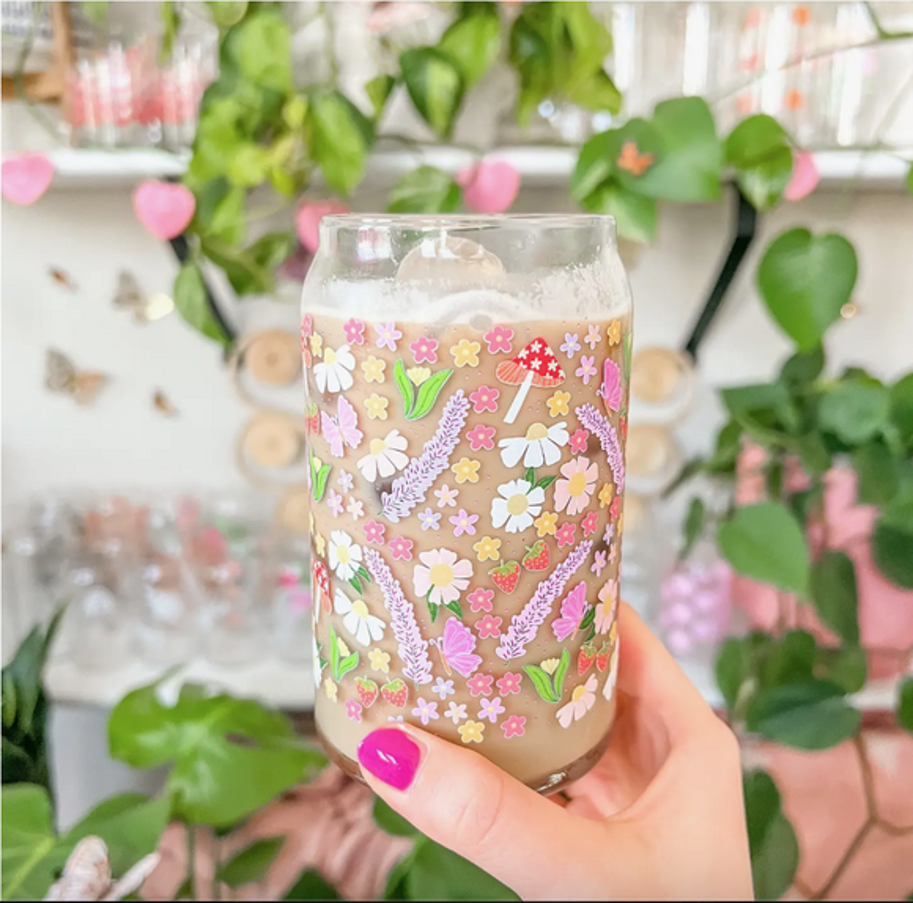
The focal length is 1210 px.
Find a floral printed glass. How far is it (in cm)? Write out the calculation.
Position in the image: (466, 480)
Edges: (462, 221), (485, 754)
Apparent span = √((485 - 462)² + (754 - 221)²) = 533 px
Physical span ≈ 12.3 cm
Distance = focal length × physical span / apparent span = 1210 × 12.3 / 533 = 27.9 cm
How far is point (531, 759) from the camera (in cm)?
29.4
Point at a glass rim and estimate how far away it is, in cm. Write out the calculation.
Position in the image: (462, 222)
Edges: (320, 222), (613, 222)
Apparent span = 613 - 320 = 293 px
Physical span ≈ 6.7 cm
Distance = focal length × physical span / apparent span = 1210 × 6.7 / 293 = 27.7 cm
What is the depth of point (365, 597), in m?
0.287
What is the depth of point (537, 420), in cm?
27.1
